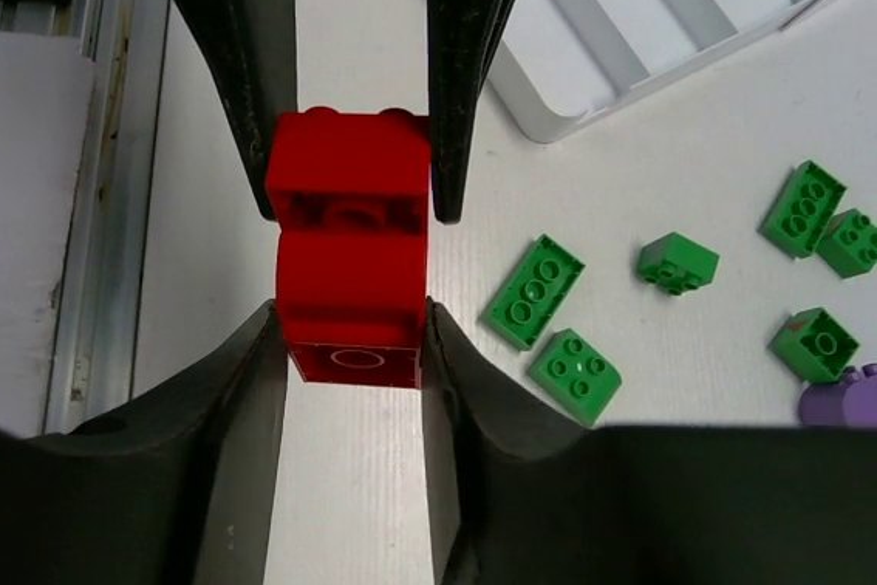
Seen from the camera, which is farther off, the green brick @ (803, 209) or the green lego @ (569, 367)?
the green brick
Do you know how wide the green brick @ (803, 209) is?
0.038 metres
